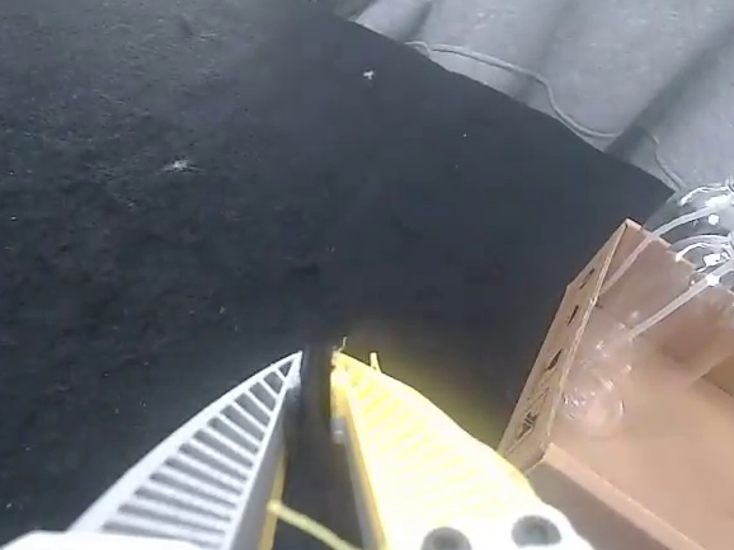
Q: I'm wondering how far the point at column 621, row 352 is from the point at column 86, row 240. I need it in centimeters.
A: Roughly 26.0 cm.
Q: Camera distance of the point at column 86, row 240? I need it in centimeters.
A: Roughly 25.0 cm.
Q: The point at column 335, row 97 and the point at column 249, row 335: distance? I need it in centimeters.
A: Roughly 19.6 cm.
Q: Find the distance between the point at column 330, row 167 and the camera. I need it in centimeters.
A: Roughly 33.0 cm.
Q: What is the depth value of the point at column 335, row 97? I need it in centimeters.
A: Roughly 37.6 cm.
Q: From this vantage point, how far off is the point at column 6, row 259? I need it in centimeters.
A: Roughly 23.1 cm.
